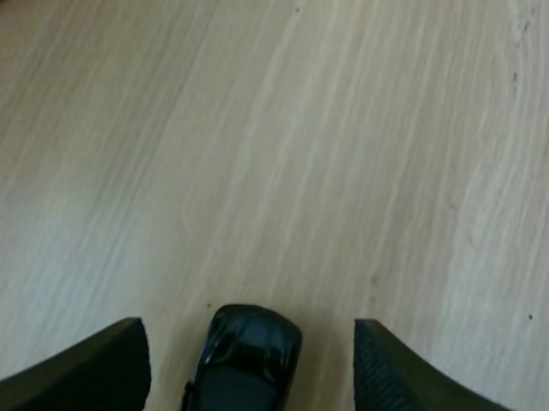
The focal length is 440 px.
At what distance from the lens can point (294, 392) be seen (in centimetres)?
13.1

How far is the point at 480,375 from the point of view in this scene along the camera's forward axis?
0.131 metres

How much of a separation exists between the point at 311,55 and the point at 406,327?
102 mm

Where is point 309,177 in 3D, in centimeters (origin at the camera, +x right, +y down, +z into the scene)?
(1.2, -1.0, 14.8)

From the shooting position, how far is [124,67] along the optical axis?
0.159 meters

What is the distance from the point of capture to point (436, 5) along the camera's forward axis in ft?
0.540

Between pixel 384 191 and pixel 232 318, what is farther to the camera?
pixel 384 191

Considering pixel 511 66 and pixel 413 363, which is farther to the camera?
pixel 511 66

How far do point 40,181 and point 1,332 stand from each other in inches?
1.94

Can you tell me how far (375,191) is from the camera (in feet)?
0.481

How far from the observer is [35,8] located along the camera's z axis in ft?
0.542

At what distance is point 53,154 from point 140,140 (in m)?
0.029

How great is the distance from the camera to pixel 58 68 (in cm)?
15.9

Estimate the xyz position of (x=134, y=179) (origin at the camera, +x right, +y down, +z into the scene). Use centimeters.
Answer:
(-4.7, -0.9, 14.9)

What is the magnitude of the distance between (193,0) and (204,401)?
0.139m

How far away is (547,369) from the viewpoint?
5.17 inches

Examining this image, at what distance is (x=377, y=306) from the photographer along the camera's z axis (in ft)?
0.450

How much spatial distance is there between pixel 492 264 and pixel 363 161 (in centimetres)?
5.5

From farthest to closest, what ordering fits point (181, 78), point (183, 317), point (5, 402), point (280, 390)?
1. point (181, 78)
2. point (183, 317)
3. point (280, 390)
4. point (5, 402)

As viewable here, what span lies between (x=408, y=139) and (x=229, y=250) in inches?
2.89

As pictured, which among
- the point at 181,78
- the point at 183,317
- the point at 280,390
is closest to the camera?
the point at 280,390

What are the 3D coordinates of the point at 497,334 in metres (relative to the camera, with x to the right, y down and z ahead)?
(0.072, 0.042, 0.134)
